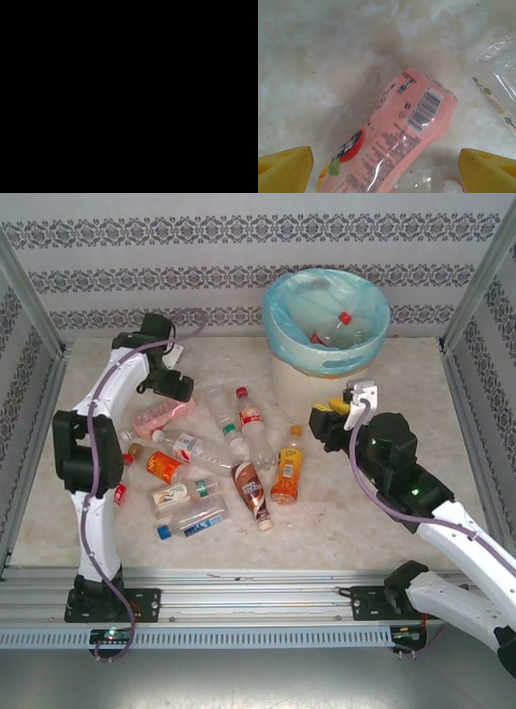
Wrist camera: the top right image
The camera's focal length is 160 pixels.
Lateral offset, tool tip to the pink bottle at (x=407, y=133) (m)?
right by 0.018
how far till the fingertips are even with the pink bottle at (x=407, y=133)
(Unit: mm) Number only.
36
